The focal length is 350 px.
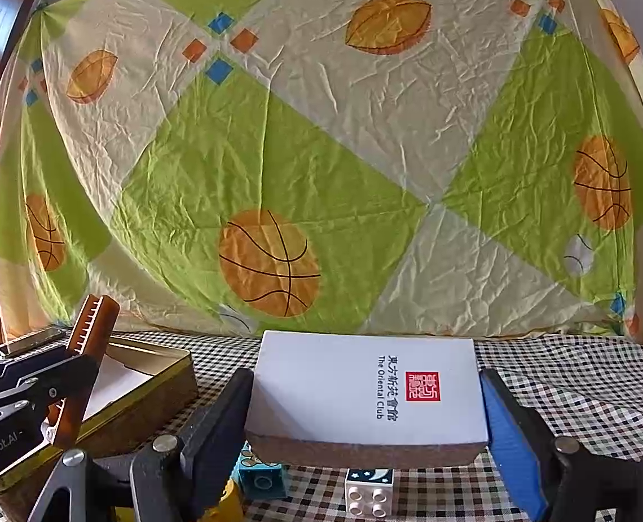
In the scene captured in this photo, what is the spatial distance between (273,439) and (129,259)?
56.8 cm

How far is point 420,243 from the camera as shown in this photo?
1.541 feet

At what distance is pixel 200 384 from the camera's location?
393 millimetres

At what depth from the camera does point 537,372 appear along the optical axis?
0.354 metres

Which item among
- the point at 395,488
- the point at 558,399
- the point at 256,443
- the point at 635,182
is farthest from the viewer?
the point at 635,182

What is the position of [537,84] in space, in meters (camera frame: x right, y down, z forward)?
(0.329, -0.289, 0.418)

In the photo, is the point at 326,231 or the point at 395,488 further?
the point at 326,231

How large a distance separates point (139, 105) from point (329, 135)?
1.117ft

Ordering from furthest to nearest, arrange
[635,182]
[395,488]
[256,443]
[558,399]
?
[635,182], [558,399], [395,488], [256,443]

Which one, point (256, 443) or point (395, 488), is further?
point (395, 488)

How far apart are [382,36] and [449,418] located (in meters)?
0.531

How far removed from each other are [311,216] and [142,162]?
0.992 ft

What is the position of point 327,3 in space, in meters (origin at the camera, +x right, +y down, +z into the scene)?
(-0.004, -0.416, 0.447)

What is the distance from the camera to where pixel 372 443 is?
0.290ft

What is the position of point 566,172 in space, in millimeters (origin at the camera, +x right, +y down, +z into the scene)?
(371, -144, 426)

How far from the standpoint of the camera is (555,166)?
0.428 meters

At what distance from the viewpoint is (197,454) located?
2.74 inches

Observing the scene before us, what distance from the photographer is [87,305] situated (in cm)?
18.7

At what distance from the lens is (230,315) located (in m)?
0.535

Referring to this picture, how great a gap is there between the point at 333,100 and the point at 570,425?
0.500 meters

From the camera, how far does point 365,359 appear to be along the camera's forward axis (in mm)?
110

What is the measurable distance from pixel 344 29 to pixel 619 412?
62.2 centimetres

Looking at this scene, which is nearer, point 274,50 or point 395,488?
point 395,488
